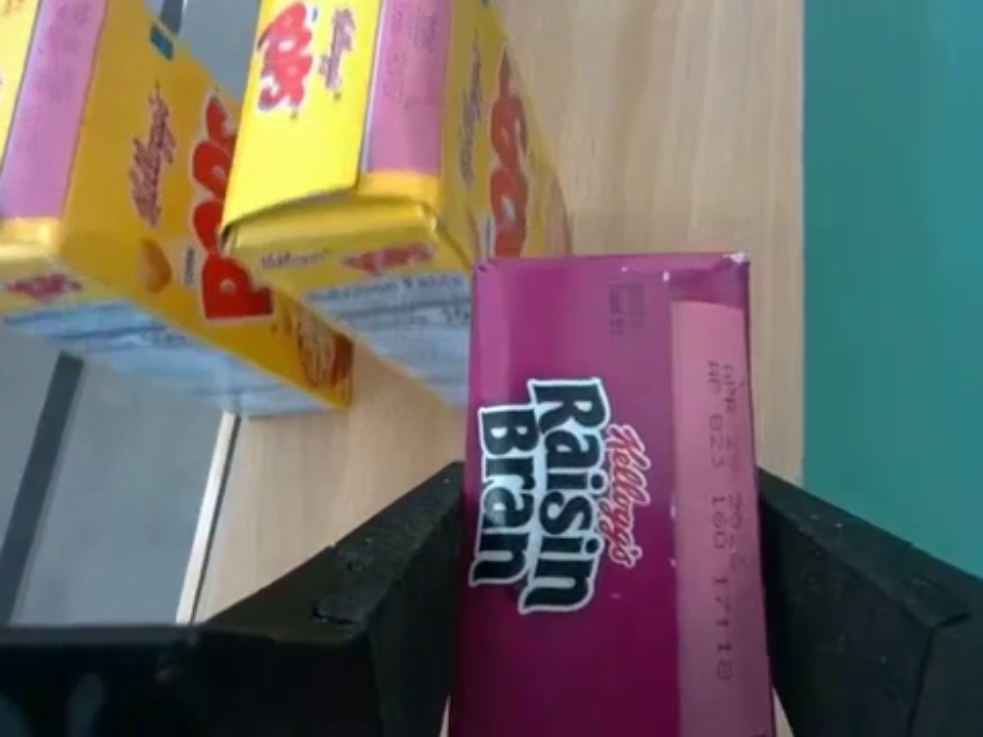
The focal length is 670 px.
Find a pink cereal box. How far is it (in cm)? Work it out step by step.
Location: (611, 410)
Edge pixels: (463, 494), (756, 494)
Apparent size = 756 - 463 = 293 px
Real size ≈ 3.8 cm
Distance = focal length * real size / apparent size = 670 * 3.8 / 293 = 8.7 cm
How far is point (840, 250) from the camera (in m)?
0.261
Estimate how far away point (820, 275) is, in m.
0.259
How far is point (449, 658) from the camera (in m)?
0.085
